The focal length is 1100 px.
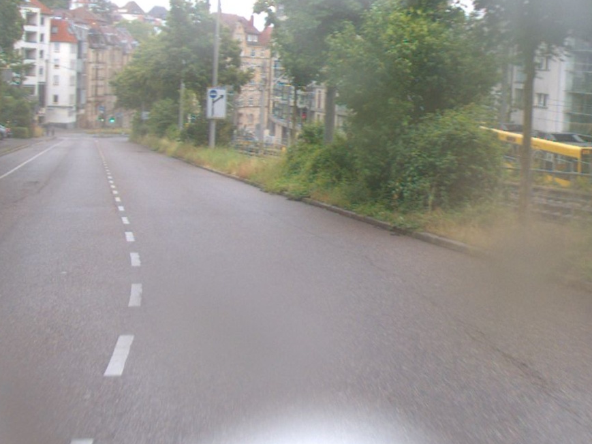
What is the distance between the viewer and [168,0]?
60990 mm

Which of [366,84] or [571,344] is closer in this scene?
[571,344]

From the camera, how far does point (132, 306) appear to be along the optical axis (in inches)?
411

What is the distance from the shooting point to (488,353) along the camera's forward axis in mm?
7980

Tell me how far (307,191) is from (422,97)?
260 inches

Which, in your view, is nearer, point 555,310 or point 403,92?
point 555,310

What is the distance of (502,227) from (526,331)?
20.2 feet

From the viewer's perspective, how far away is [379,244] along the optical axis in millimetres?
15922

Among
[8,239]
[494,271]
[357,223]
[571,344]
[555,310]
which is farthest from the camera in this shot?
[357,223]

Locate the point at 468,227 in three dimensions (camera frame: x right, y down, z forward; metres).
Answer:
(2.48, 0.09, 15.79)

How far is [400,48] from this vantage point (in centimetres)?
2032

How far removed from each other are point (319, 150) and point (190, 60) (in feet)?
100

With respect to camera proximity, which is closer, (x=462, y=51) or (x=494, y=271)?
(x=494, y=271)

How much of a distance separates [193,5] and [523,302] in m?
53.3

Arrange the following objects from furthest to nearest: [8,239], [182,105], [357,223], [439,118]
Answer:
[182,105] > [439,118] > [357,223] > [8,239]

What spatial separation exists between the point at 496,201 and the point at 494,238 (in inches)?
117

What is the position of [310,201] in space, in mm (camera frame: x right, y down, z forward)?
(352, -437, 25628)

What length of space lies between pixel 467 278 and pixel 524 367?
177 inches

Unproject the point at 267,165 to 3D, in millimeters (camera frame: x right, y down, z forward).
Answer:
(-903, -1725, 35838)

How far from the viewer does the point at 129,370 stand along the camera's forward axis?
7680 millimetres

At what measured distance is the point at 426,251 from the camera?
14976 mm

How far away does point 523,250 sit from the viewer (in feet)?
43.9

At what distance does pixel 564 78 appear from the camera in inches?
2981
